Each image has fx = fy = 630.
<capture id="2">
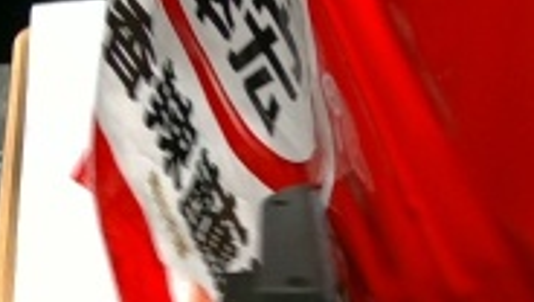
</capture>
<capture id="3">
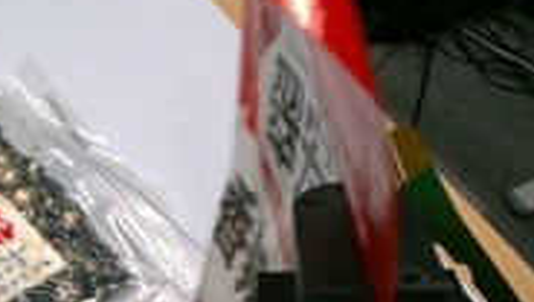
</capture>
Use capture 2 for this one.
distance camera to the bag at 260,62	11.3cm.
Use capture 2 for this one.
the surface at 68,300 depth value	26.9cm.
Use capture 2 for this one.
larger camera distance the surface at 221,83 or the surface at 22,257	The surface at 22,257.
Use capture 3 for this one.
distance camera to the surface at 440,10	176.6cm.
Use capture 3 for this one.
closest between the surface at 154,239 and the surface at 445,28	The surface at 154,239.
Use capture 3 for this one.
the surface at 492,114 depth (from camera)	171.7cm.
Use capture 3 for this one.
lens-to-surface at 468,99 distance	173.2cm.
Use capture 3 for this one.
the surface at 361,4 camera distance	176.7cm.
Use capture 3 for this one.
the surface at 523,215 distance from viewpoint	145.3cm.
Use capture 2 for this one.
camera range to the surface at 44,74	39.6cm.
